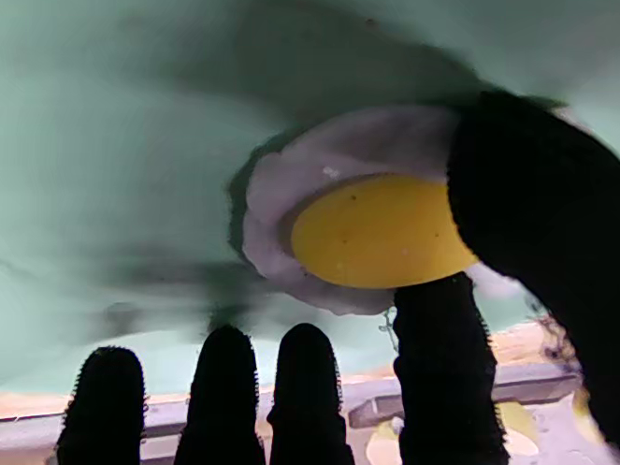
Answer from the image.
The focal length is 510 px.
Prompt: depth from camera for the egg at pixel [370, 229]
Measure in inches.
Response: roughly 4.5 inches

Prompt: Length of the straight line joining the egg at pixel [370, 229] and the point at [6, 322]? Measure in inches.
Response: roughly 3.6 inches

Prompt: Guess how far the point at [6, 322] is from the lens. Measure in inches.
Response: roughly 5.0 inches

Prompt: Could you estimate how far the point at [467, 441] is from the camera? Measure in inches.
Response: roughly 4.3 inches

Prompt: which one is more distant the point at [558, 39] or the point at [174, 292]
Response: the point at [174, 292]

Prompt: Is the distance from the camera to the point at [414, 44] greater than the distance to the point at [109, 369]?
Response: nope

